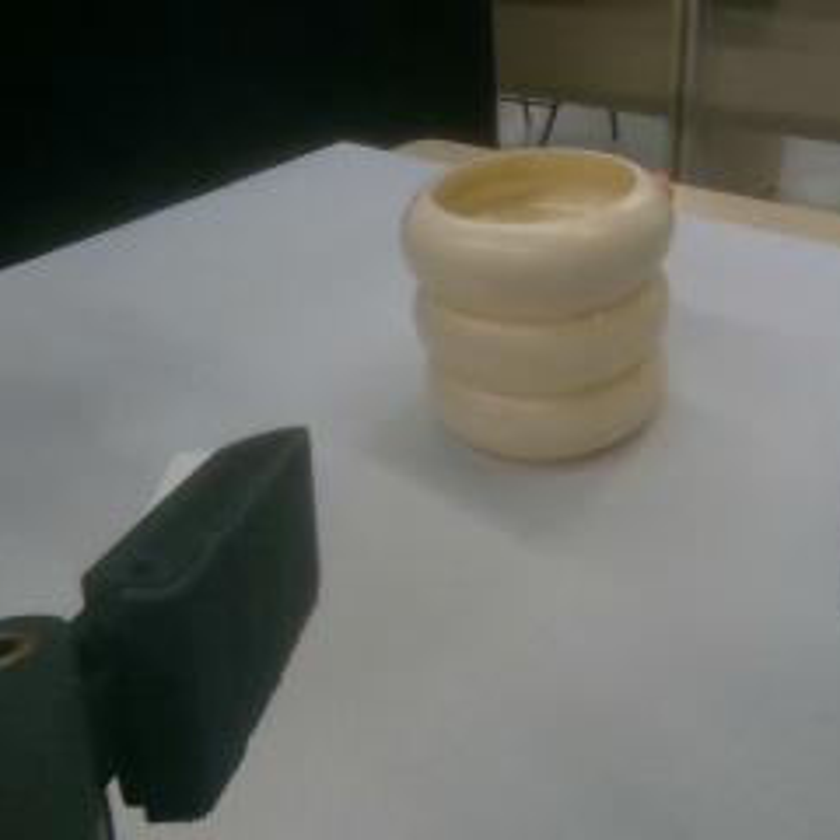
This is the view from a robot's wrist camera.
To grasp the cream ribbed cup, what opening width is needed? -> ~4 inches
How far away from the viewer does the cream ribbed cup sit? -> ~10 inches
